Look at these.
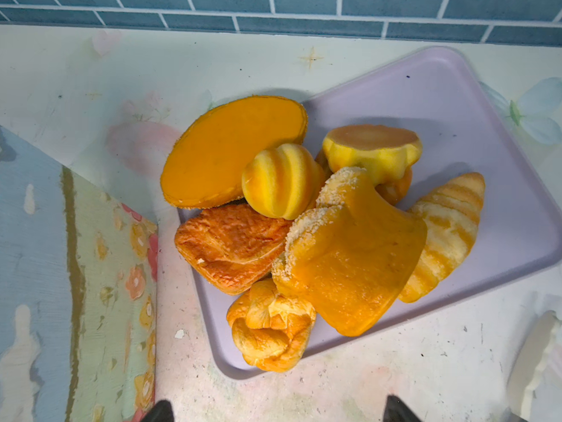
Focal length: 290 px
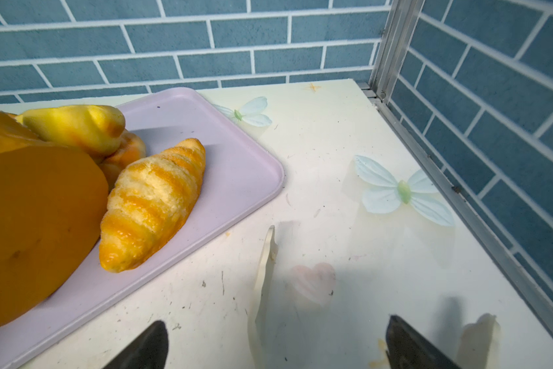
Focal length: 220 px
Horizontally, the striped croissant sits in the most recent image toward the left.
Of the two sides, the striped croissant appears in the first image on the right.
